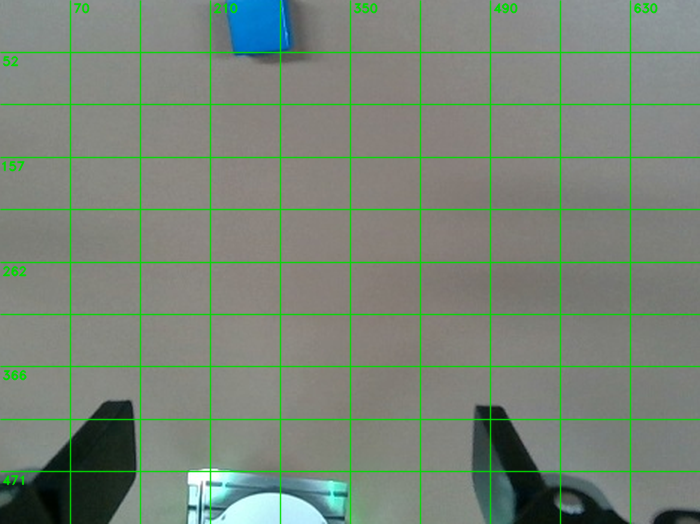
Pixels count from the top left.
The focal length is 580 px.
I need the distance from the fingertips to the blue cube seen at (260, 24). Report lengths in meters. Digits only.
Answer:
0.403
